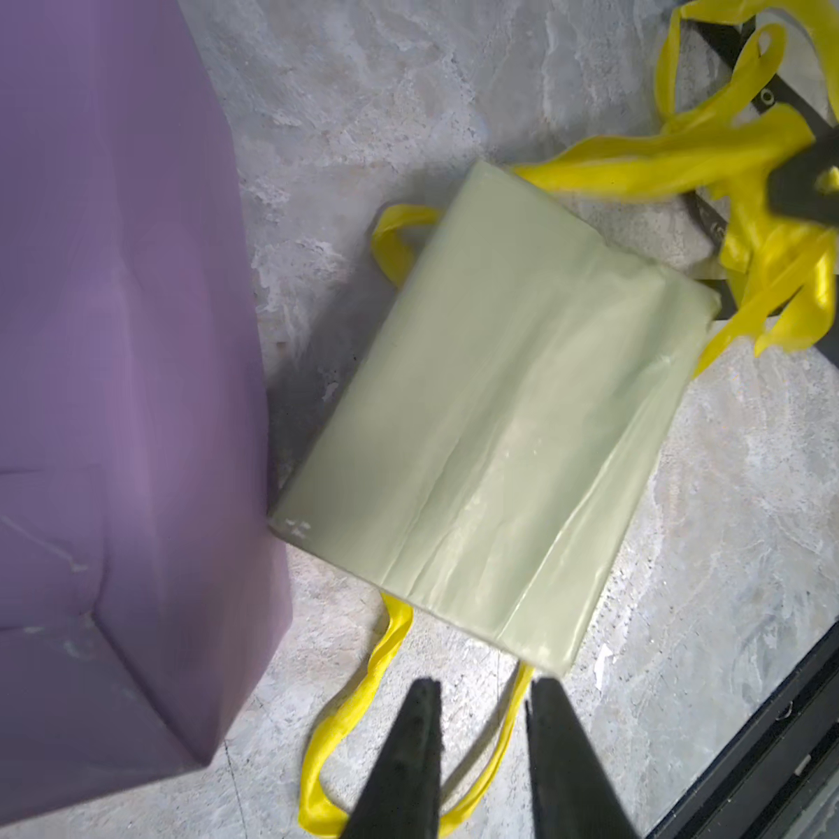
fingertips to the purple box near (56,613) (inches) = 3.6
